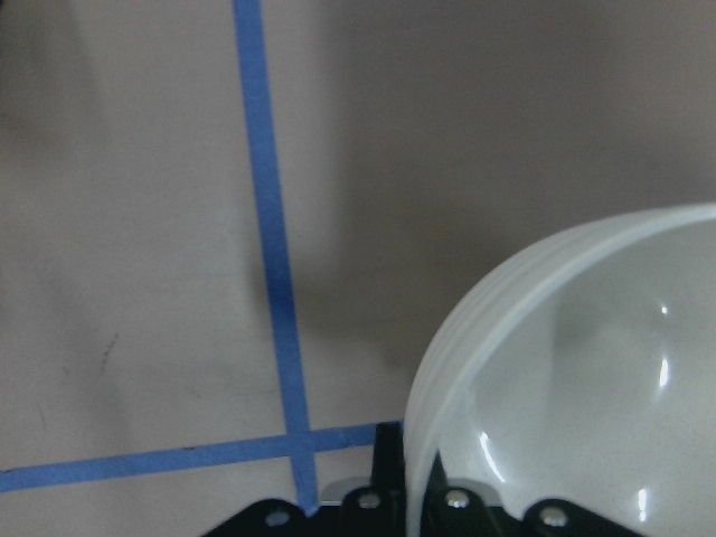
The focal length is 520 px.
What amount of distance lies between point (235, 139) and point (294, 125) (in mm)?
23

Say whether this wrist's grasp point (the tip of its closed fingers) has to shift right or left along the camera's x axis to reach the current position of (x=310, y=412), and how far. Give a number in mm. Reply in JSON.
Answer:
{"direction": "left", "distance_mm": 34}

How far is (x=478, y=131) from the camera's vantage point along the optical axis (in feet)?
0.668

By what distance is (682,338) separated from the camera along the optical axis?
205 mm

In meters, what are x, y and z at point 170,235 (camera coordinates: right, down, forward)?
(-0.074, -0.014, 0.202)

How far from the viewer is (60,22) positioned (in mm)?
185

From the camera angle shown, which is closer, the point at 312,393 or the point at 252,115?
the point at 252,115

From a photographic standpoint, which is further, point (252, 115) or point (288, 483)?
point (288, 483)

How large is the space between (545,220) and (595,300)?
37 millimetres

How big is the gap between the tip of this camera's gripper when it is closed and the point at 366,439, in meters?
0.066

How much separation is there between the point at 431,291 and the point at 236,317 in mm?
80

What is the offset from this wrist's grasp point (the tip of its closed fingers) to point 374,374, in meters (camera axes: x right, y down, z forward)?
(-0.007, -0.014, 0.059)

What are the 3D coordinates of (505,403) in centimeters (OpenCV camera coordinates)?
(5.8, 5.4, 20.9)

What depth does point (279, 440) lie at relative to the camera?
0.724 feet

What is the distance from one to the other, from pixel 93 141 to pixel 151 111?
25mm

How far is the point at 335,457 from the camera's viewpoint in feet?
0.738

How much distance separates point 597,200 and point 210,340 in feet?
0.552

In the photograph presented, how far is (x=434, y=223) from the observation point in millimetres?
209

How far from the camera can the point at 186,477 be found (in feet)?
0.726

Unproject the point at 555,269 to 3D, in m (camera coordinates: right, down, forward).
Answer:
(0.052, 0.000, 0.140)

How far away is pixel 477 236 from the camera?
0.693 ft

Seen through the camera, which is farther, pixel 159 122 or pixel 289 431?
pixel 289 431

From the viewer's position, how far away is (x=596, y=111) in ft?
0.677

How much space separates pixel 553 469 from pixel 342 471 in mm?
88

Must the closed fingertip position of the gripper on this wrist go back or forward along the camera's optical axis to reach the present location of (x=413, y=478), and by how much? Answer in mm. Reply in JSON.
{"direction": "back", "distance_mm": 35}
